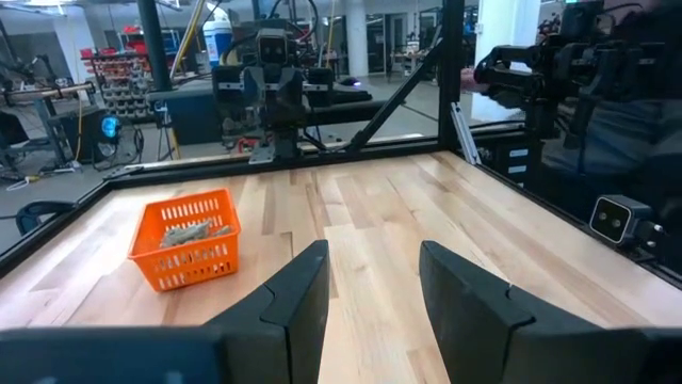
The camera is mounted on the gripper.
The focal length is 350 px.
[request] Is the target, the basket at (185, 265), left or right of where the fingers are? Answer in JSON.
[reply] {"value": "left"}
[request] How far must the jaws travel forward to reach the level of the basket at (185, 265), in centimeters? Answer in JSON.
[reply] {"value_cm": 22.7}
